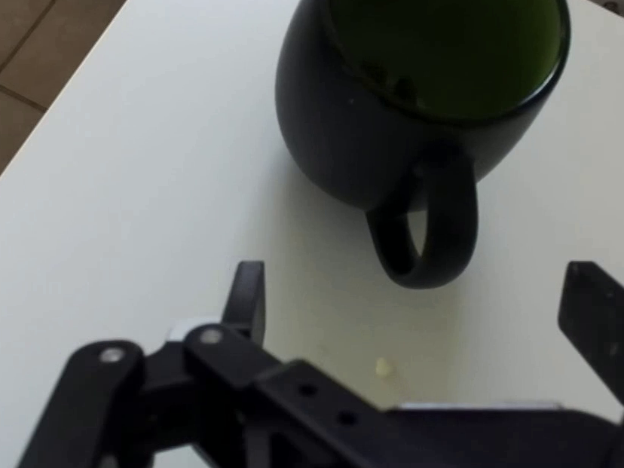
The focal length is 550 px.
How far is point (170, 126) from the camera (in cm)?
27.4
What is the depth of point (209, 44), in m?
0.29
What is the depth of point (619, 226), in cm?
29.9
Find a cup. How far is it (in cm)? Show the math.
Position in the image: (427, 43)
Edge pixels: (289, 28), (517, 140)
Size in the image = √((517 - 289)² + (140 - 28)²) = 254 px
Real size ≈ 9.2 cm
Depth = focal length × real size / size in the image = 550 × 9.2 / 254 = 19.9 cm
